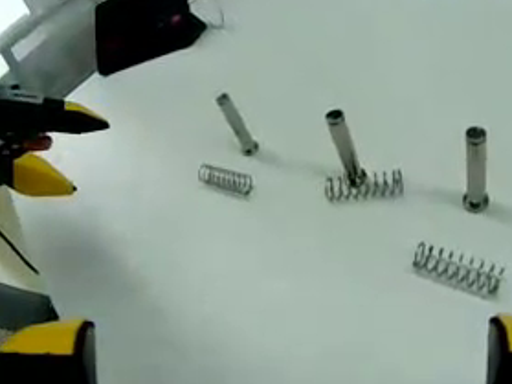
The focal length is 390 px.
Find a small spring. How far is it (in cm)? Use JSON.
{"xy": [382, 184], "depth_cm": 25.7}
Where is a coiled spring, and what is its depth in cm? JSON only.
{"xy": [476, 276], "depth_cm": 17.9}
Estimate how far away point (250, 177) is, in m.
0.300
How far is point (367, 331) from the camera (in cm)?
18.4
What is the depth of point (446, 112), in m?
0.286
